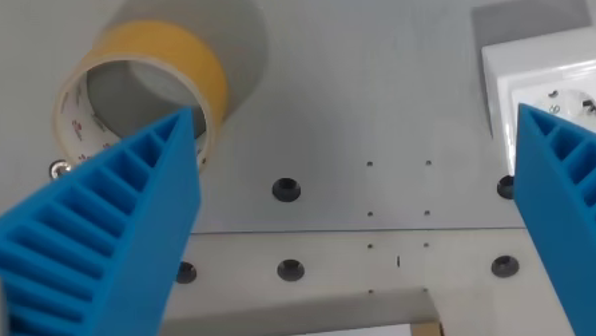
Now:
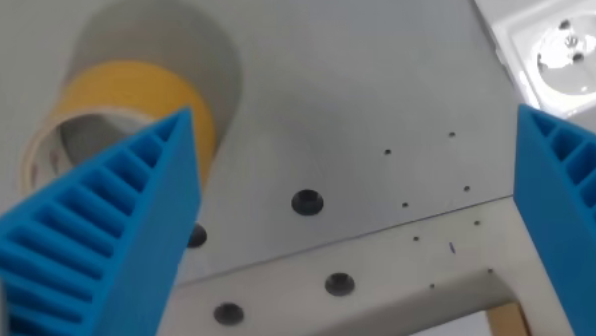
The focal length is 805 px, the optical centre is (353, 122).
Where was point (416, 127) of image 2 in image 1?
[400, 148]
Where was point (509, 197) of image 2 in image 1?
[460, 229]
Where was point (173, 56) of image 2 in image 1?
[210, 30]
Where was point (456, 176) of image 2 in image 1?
[421, 199]
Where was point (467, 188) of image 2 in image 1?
[427, 212]
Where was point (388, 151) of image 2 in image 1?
[369, 163]
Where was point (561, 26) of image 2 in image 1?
[551, 94]
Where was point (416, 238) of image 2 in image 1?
[370, 246]
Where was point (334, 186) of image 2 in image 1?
[315, 180]
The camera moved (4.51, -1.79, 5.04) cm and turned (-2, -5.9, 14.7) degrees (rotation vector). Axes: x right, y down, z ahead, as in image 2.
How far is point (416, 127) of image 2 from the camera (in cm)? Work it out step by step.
In image 1: (400, 148)
Lens distortion: small
With the camera's turn undone = (400, 148) rotated by (2, 5.9, -14.7) degrees = (485, 97)
Parallax in x = 485 - 416 = 69 px
Pixels from centre = 485 - 353 = 132 px
Depth = (focal length * move right - pixels from centre * move ahead) / parallax = (805 * 4.51 - 132 * 5.04) / 69 = (3630.55 - 665.28) / 69 = 2965.27 / 69 = 43.0 cm
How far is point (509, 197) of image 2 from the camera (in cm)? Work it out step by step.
In image 1: (460, 229)
Lens distortion: small
With the camera's turn undone = (460, 229) rotated by (2, 5.9, -14.7) degrees = (565, 161)
Parallax in x = 565 - 509 = 56 px
Pixels from centre = 565 - 353 = 212 px
Depth = (focal length * move right - pixels from centre * move ahead) / parallax = (805 * 4.51 - 212 * 5.04) / 56 = (3630.55 - 1068.48) / 56 = 2562.07 / 56 = 45.8 cm
